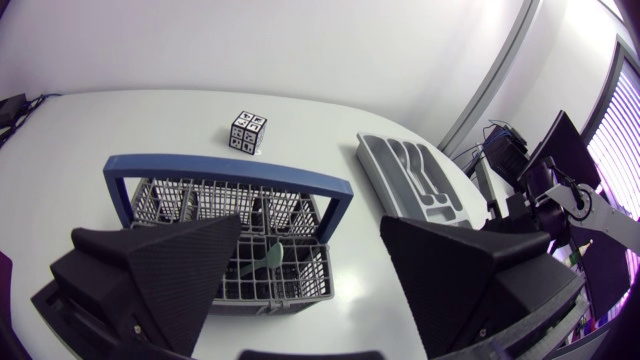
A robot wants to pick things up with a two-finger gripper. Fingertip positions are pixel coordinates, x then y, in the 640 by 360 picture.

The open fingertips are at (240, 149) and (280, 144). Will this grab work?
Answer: No

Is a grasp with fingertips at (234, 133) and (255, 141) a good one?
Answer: No

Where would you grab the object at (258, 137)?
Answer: [[228, 136], [265, 130]]

